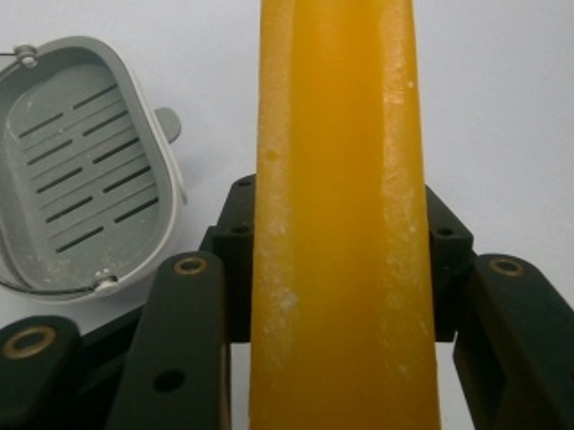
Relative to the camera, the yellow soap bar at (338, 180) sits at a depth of 7.5 cm.
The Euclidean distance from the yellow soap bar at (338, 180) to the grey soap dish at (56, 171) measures 17.2 cm.
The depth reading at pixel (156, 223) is 17.8 cm.
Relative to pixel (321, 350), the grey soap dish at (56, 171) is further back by 12.5 cm.
